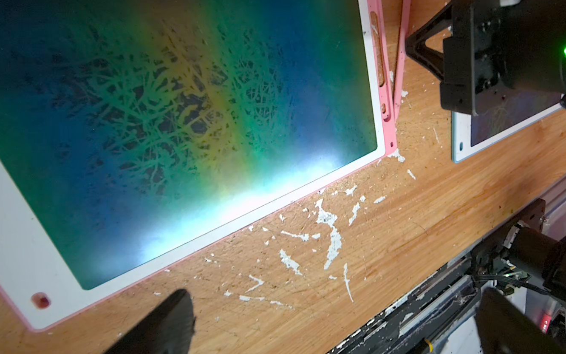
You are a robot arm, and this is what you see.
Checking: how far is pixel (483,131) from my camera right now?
0.320 metres, roughly.
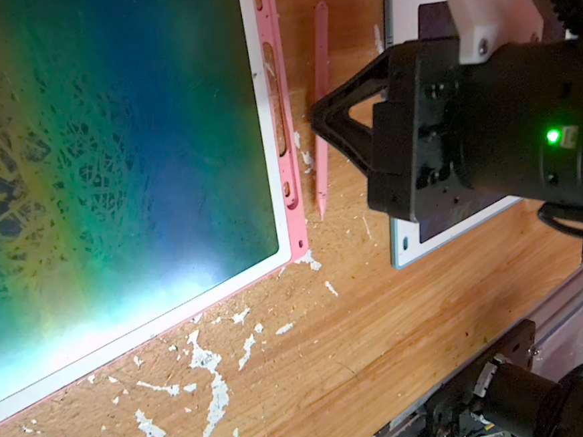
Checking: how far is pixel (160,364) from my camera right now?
0.244 metres, roughly.
